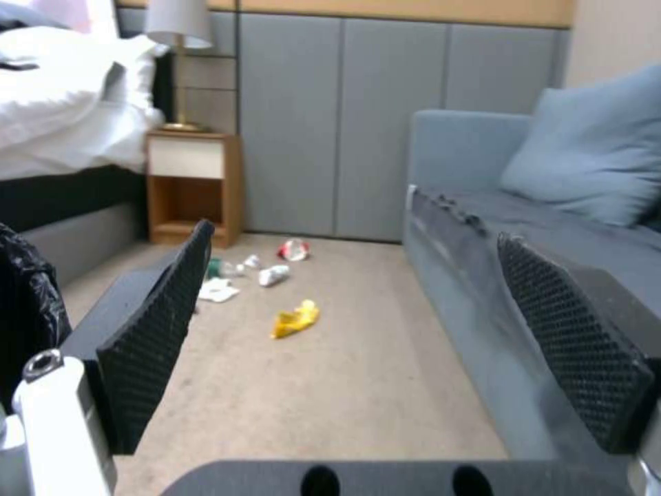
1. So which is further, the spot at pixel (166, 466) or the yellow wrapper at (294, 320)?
yellow wrapper at (294, 320)
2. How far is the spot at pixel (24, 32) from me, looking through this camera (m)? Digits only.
1.16
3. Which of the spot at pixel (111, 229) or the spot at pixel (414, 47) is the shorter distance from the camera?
spot at pixel (111, 229)
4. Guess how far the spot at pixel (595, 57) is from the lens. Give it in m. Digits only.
1.58
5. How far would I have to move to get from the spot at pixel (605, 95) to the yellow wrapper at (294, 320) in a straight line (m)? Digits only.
1.12
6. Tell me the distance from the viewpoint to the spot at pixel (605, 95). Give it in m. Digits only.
1.05
